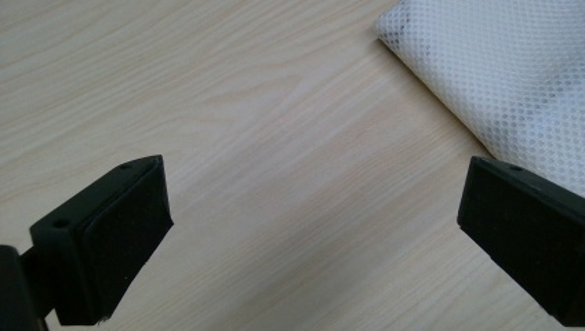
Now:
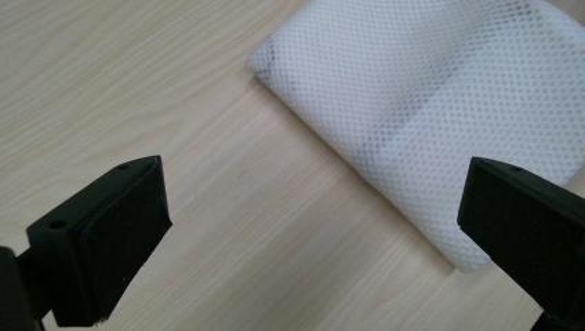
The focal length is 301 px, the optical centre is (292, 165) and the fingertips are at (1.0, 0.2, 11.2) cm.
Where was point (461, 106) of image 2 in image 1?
out of view
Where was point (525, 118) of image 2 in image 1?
out of view
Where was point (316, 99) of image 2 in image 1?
[451, 66]
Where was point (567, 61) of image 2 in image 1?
out of view
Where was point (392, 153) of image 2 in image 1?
[532, 133]
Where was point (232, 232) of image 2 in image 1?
[349, 189]
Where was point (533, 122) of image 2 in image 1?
out of view
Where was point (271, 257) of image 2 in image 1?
[387, 218]
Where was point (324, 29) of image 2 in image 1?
out of view
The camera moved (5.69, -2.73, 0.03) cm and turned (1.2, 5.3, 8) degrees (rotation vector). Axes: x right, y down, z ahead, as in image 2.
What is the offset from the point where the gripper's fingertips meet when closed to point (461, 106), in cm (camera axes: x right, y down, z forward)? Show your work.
Match in image 1: out of view, so can't triangulate
Depth ~ 17.8 cm
Right of the camera = (x - centre x) * depth / focal length = (461 - 292) * 17.8 / 301 = 10.0 cm
Down from the camera = (y - centre y) * depth / focal length = (106 - 165) * 17.8 / 301 = -3.5 cm
Offset = (right, down, depth) - fingertips = (10.0, -3.5, 17.8) - (1.0, 0.2, 11.2) = (9.0, -3.7, 6.6) cm
Between the fingers? no
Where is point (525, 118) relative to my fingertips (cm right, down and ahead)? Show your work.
Match in image 1: out of view, so can't triangulate
Depth ~ 17.4 cm
Right of the camera = (x - centre x) * depth / focal length = (525 - 292) * 17.4 / 301 = 13.5 cm
Down from the camera = (y - centre y) * depth / focal length = (118 - 165) * 17.4 / 301 = -2.7 cm
Offset = (right, down, depth) - fingertips = (13.5, -2.7, 17.4) - (1.0, 0.2, 11.2) = (12.5, -2.9, 6.2) cm
Between the fingers? no
